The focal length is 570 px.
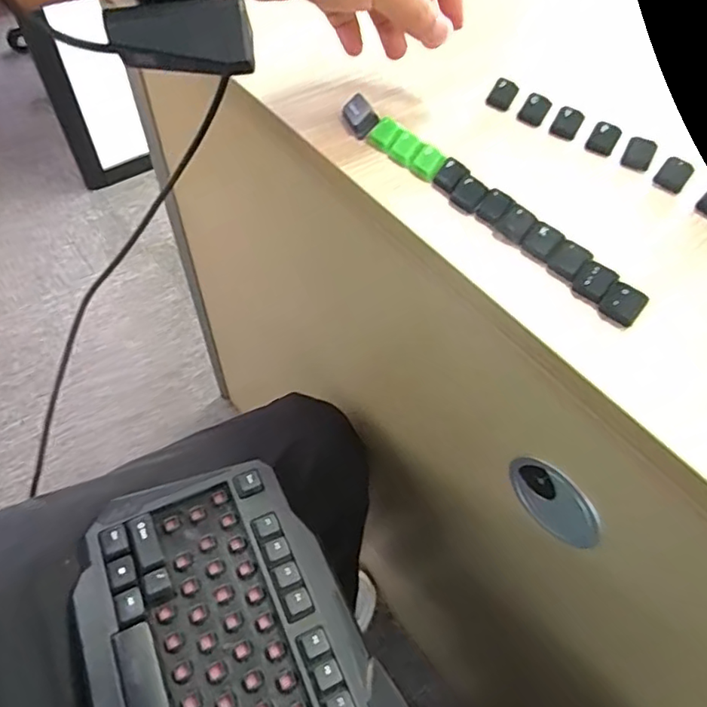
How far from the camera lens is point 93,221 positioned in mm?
1387

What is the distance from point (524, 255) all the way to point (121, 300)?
3.747 ft

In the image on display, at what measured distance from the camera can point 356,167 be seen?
35.0 cm

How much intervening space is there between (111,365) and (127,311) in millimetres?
144

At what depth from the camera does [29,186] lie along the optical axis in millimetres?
1511

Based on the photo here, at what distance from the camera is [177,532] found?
411 millimetres

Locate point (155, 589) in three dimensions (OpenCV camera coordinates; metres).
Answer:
(-0.133, 0.159, 0.381)

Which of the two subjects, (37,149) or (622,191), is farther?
(37,149)

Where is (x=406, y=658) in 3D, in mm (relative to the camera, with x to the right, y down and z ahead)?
(87, 500, 929)

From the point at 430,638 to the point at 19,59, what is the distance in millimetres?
2012

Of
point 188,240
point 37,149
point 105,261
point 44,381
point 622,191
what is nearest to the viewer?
point 622,191

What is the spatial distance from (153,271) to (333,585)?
1084 millimetres

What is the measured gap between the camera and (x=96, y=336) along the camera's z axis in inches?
47.43

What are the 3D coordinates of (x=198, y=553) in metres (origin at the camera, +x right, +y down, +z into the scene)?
(-0.110, 0.142, 0.403)

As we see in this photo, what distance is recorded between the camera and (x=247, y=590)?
39.0 cm

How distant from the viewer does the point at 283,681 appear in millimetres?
359

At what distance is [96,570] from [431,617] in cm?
63.1

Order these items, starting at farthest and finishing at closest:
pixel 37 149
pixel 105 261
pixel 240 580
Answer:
pixel 37 149
pixel 105 261
pixel 240 580

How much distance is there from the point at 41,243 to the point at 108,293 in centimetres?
23.3

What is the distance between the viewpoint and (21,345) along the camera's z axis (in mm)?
1159

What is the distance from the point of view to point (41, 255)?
1.317 metres

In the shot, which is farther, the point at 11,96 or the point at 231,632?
the point at 11,96
